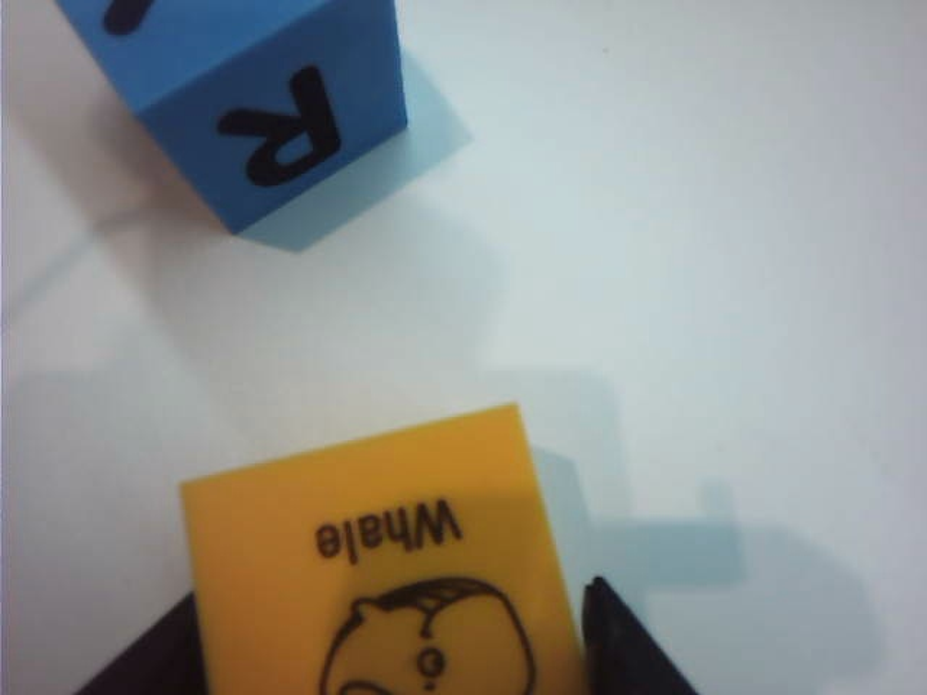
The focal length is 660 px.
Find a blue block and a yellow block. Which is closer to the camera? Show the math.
Blue block: at (262, 94), depth: about 12.4 cm
Yellow block: at (381, 565), depth: about 9.4 cm
Compare the depths: 9.4 < 12.4
Answer: yellow block
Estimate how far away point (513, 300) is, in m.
0.15
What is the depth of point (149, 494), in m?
0.14
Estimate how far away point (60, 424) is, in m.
0.15
